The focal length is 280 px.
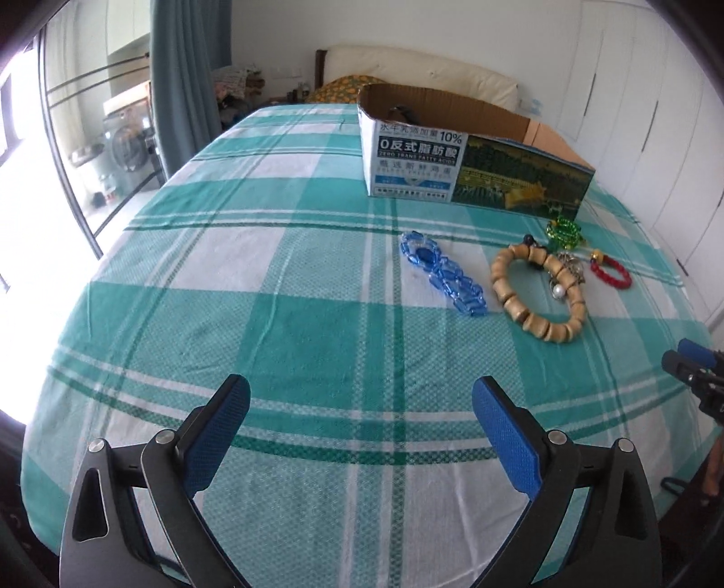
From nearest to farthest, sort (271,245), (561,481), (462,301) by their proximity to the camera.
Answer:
(561,481) → (462,301) → (271,245)

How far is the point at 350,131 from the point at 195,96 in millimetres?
1504

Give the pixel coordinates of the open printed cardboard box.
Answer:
(452, 154)

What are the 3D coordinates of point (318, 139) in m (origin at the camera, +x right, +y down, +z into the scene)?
(-0.062, -0.246, 0.377)

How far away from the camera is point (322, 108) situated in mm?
555

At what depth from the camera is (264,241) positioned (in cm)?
21.1

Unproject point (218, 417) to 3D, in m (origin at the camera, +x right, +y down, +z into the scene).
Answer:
(-0.049, 0.041, 0.082)

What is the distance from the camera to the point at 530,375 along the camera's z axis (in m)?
0.15

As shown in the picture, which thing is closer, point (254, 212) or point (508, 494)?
point (508, 494)

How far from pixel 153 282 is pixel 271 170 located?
0.20 m

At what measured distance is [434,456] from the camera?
4.61 inches

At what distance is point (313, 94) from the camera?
1.67 meters

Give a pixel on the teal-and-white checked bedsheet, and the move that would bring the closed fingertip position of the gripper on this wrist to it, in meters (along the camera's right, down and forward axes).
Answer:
(280, 326), offset (-0.046, -0.019, 0.030)

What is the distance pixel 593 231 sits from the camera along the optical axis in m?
0.28

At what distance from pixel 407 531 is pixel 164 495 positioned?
0.10m

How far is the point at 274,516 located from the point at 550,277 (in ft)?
0.84

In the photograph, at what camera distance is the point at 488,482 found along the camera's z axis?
4.19 inches

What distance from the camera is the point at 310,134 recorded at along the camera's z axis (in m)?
0.40

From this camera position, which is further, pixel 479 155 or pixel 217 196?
pixel 217 196
